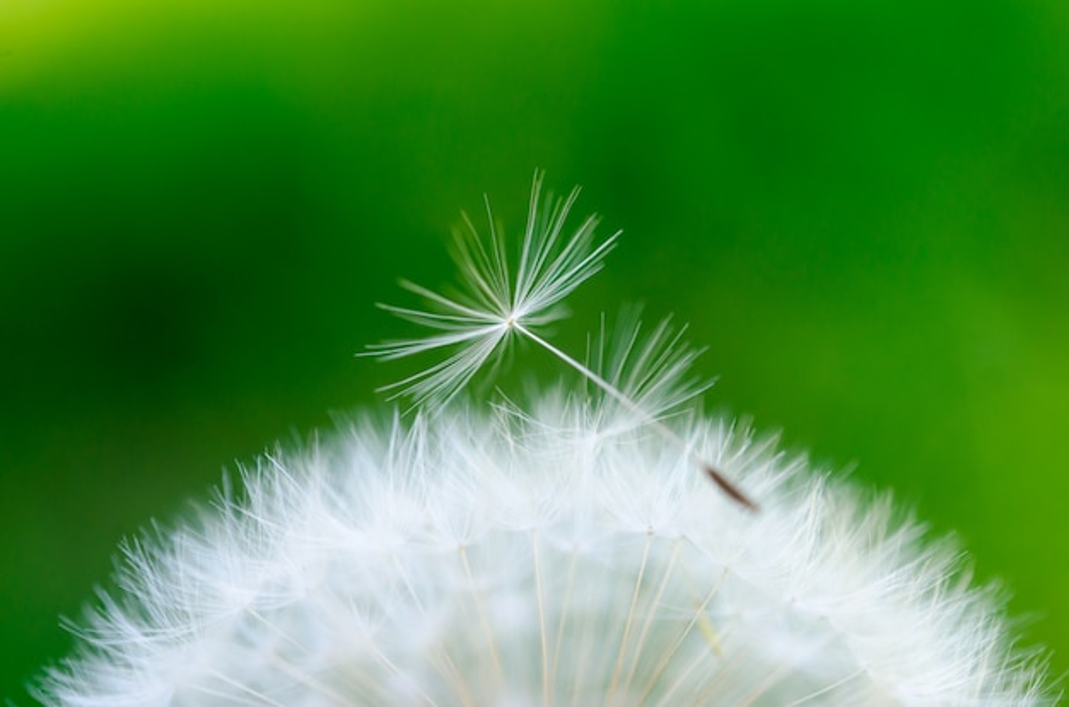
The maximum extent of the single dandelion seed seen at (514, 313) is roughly 1.8 cm.
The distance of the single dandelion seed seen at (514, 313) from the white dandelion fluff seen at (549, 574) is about 1.1 cm.
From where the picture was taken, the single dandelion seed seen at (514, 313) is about 8.7 cm away.
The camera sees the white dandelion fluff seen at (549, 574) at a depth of 8.5 cm.
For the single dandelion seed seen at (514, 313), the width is 1.1 cm.
